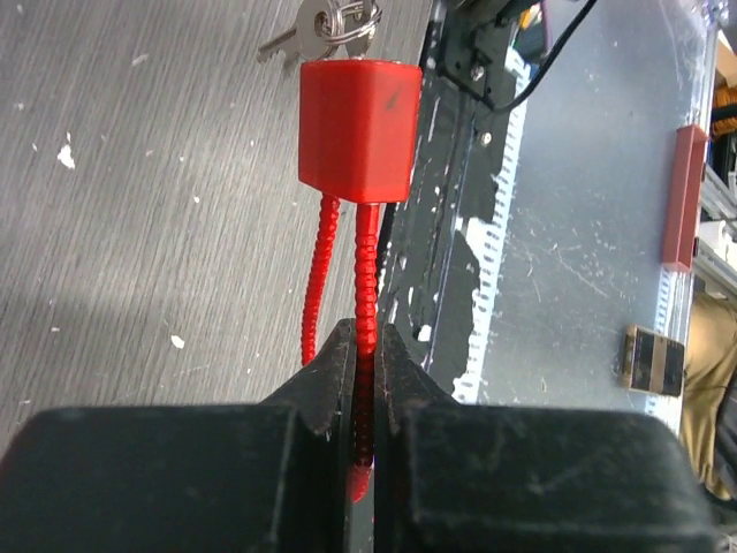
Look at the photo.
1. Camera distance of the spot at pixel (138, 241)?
It's about 0.235 m away.
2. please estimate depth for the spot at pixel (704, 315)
I'd say 0.768 m.
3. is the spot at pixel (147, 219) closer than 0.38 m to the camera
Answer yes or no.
yes
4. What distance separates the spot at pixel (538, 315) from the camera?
I'd say 0.441 m.
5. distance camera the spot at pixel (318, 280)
It's 0.147 m away.
